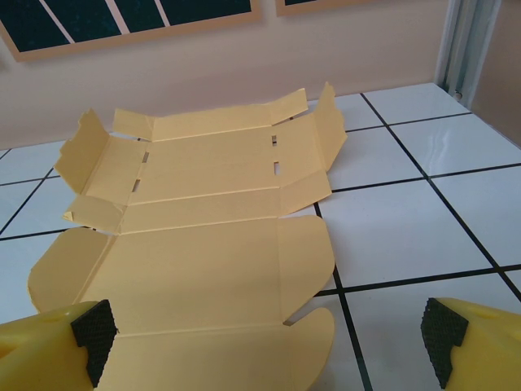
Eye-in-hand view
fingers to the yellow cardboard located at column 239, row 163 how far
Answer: About 9.7 inches
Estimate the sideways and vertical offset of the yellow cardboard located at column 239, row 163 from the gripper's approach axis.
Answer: Left: 0.9 inches, down: 1.6 inches
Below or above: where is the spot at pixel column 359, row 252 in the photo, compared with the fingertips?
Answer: Above
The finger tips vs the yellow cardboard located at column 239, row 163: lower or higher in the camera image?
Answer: Lower
